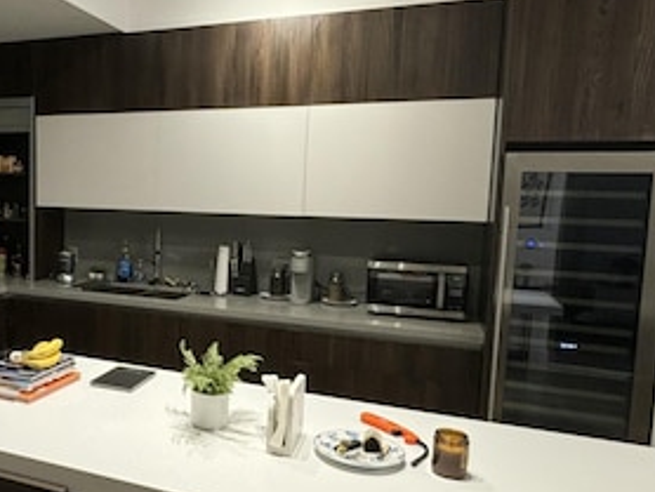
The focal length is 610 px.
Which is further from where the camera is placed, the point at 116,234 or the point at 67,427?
the point at 116,234

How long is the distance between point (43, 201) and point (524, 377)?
2.82 metres

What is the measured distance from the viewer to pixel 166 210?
3.47 meters

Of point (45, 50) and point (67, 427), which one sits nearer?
point (67, 427)

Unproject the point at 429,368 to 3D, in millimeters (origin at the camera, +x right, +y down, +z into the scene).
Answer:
(411, 557, 2985)

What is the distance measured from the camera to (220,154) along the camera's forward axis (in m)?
3.38

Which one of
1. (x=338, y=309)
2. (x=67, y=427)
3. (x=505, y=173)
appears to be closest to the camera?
(x=67, y=427)

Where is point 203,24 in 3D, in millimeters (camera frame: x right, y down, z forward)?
(-722, -1251, 3418)

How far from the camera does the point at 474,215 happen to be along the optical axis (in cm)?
316

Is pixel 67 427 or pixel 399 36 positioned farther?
pixel 399 36

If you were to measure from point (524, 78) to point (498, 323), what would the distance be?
1.01 meters

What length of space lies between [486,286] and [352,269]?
80 cm

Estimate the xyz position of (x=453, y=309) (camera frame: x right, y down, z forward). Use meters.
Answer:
(0.57, 0.32, 3.36)

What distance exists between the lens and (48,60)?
3.53 m

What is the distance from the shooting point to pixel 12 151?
3.84 m

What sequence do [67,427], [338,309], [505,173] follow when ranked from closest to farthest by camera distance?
1. [67,427]
2. [505,173]
3. [338,309]

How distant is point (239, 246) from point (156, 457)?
2503 mm

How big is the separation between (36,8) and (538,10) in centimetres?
232

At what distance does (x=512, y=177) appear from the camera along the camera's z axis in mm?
2828

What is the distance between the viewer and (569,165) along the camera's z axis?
280cm

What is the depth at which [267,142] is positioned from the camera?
131 inches

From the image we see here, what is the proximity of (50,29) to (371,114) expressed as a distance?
1.93 m

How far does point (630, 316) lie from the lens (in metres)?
2.85
